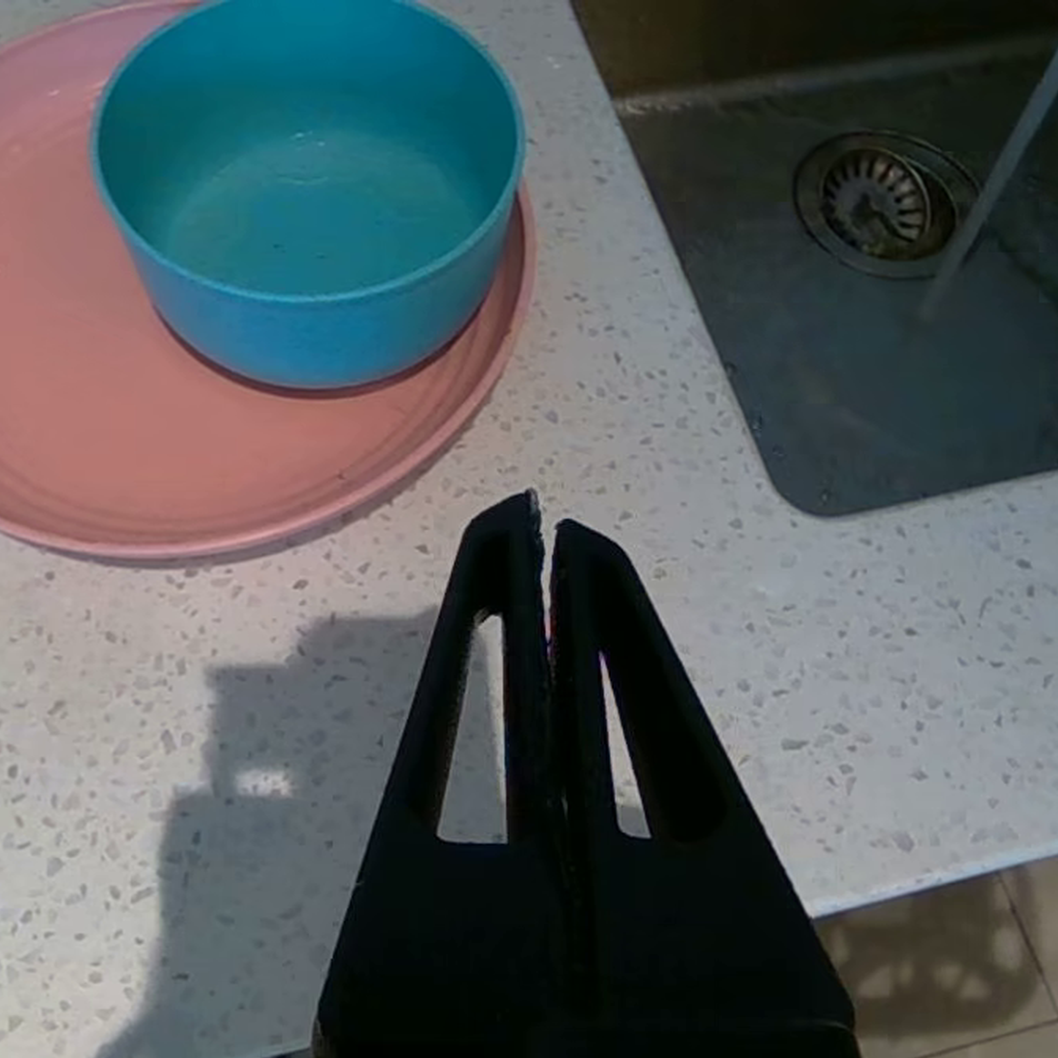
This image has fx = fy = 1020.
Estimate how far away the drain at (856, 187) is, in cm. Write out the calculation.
True span ≈ 10.1 cm
Edges: (805, 159), (948, 238)
Span in pixels = √((948 − 805)² + (238 − 159)²) = 163 px
Distance from the camera = focal length × true span / span in pixels = 1020 × 10.1 / 163 = 63.2 cm
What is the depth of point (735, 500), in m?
0.288
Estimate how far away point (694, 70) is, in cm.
65.3
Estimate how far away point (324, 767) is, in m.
0.259
